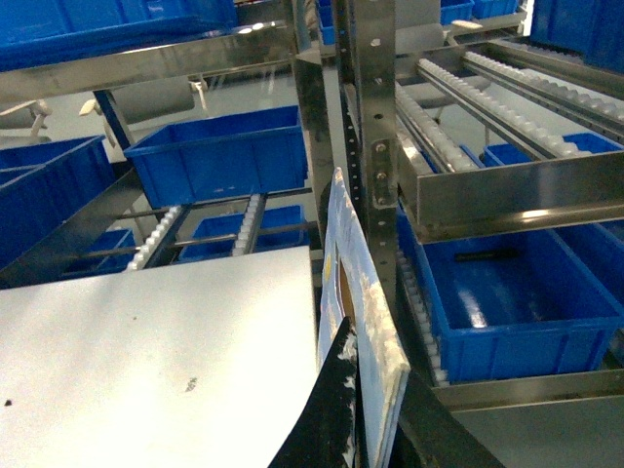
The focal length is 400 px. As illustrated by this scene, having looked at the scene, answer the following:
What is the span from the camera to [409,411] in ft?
0.221

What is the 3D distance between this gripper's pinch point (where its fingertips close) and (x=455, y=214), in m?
0.489

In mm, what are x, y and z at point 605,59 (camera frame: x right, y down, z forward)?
(561, -363, 781)

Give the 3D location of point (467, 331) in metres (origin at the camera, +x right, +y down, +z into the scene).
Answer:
(0.300, 0.184, 0.816)

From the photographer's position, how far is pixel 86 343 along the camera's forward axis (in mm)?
577

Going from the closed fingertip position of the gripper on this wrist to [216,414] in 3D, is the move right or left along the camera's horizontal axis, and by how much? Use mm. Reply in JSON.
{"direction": "left", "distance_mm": 132}

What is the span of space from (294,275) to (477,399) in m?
0.574

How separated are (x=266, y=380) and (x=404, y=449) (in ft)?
1.456

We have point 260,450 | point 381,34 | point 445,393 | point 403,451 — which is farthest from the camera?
point 445,393

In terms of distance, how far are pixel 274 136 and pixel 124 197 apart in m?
0.588

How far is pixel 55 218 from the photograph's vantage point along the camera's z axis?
40.92 inches

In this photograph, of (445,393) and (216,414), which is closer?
(216,414)

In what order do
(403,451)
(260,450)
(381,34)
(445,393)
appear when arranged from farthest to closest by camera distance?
(445,393)
(381,34)
(260,450)
(403,451)

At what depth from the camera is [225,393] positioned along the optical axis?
47.6 cm

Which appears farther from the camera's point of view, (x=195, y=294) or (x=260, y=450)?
(x=195, y=294)

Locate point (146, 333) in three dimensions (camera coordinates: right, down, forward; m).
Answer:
(-0.258, 0.135, 0.575)

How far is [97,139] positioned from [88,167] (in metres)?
0.099

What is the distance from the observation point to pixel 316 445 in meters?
0.062

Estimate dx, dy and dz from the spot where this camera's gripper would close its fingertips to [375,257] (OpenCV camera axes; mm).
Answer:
(91, 6, 640)

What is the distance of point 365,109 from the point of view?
577 millimetres

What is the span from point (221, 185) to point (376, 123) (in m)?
0.570

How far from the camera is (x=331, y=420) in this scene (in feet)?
0.217

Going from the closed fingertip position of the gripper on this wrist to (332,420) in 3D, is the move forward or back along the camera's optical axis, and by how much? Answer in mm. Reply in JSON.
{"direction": "back", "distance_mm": 34}

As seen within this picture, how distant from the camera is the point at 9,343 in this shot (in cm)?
59.9

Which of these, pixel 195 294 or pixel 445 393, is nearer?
pixel 195 294

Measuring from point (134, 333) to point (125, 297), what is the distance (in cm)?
9.2

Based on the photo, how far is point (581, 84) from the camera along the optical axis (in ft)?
2.739
